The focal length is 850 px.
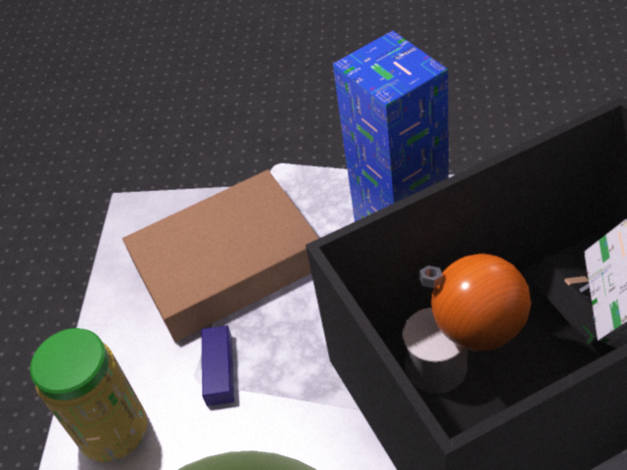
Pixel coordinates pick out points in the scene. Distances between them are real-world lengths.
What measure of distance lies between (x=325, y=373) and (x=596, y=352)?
241 millimetres

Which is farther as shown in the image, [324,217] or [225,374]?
[324,217]

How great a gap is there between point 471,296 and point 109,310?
1.261ft

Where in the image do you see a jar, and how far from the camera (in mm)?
(89, 394), 666 mm

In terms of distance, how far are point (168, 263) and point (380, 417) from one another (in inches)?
10.86

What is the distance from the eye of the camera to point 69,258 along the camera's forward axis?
213.5 cm

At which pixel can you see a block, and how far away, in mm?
[217, 365], 770 mm

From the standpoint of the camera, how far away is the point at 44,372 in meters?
0.66

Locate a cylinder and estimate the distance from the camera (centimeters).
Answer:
(432, 354), 70.6 centimeters

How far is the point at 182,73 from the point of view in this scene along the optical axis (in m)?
2.56

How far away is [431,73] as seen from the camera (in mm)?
693

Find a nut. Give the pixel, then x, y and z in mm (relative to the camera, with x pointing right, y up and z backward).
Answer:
[431,276], at (95, -33, -681)

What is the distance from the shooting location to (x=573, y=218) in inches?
31.31

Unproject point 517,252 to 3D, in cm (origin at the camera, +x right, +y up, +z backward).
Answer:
(19.0, -1.6, -78.9)

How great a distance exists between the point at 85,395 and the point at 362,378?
0.22 meters

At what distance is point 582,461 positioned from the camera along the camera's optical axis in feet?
2.17

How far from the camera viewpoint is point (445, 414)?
2.392 feet

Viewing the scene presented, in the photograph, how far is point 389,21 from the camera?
2.60 m

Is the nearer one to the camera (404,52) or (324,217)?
(404,52)

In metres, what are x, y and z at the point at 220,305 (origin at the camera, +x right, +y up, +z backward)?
(-0.089, -0.067, -0.812)

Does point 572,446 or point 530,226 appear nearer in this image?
point 572,446
